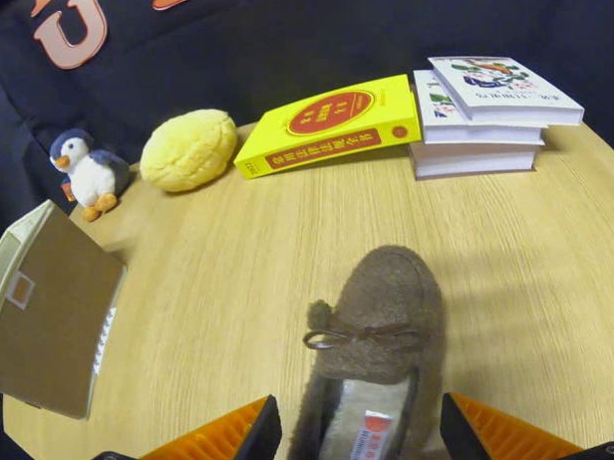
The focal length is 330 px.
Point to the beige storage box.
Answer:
[41, 323]

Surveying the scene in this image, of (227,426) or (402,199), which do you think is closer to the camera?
(227,426)

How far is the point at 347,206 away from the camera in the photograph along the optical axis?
1.224ft

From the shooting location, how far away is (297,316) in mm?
295

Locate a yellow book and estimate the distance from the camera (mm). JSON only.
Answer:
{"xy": [328, 126], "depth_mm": 415}

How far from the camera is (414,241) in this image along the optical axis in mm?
307

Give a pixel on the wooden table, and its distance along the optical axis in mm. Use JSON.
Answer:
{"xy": [568, 298], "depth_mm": 207}

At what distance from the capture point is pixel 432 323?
0.627 ft

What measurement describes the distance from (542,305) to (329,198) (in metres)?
0.270

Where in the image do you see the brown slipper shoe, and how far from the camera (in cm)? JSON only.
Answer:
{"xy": [372, 377], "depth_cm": 16.6}

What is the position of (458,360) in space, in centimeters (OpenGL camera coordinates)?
(11.4, -11.4, -21.2)

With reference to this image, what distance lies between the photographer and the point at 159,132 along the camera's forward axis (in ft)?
1.531

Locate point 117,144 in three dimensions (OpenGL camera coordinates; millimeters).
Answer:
(-599, 320, -869)

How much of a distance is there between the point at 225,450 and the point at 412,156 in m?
0.375

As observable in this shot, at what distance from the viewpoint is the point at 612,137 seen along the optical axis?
0.448 metres

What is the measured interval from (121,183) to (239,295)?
0.487m

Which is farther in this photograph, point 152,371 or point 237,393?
point 152,371

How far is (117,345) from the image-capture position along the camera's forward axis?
347mm

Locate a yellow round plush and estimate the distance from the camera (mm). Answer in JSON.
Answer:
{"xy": [189, 151], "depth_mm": 458}

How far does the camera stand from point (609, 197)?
25.2 centimetres

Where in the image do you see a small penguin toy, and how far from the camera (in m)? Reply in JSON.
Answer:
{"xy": [88, 173], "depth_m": 0.559}

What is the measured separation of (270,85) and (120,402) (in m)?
0.674

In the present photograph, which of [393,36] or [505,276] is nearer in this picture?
[505,276]
